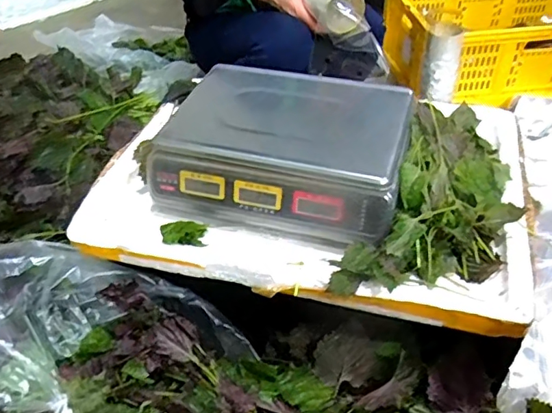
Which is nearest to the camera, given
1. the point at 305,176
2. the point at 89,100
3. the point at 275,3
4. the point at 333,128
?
the point at 305,176

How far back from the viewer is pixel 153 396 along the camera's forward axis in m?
0.654

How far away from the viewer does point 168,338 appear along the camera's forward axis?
67.8 cm

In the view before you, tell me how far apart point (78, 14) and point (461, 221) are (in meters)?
1.905

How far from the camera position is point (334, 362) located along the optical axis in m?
0.697

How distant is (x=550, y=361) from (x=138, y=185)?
27.07 inches

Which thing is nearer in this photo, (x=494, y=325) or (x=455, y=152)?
(x=494, y=325)

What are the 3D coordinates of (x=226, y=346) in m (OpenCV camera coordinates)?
(-0.072, 0.202, 0.747)

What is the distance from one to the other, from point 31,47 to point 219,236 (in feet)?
4.325

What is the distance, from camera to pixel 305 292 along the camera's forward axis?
61.1 cm

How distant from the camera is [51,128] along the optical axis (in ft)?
3.507

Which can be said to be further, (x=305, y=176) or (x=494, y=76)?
(x=494, y=76)

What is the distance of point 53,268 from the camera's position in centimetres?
73.0

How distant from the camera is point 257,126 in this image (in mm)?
737

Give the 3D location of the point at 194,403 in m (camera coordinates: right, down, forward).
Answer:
(-0.098, 0.238, 0.625)

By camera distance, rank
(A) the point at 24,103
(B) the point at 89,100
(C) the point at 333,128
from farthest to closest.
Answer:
(B) the point at 89,100, (A) the point at 24,103, (C) the point at 333,128

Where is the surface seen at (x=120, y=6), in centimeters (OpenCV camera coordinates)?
(-62.3, -80.1, 207.0)

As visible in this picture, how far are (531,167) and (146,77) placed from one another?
1.026 m

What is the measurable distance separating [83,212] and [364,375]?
45.1 centimetres

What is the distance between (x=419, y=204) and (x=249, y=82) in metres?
0.321

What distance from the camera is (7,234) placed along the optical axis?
0.936 m

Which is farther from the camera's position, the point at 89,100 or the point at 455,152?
the point at 89,100

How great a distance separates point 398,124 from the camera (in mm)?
694
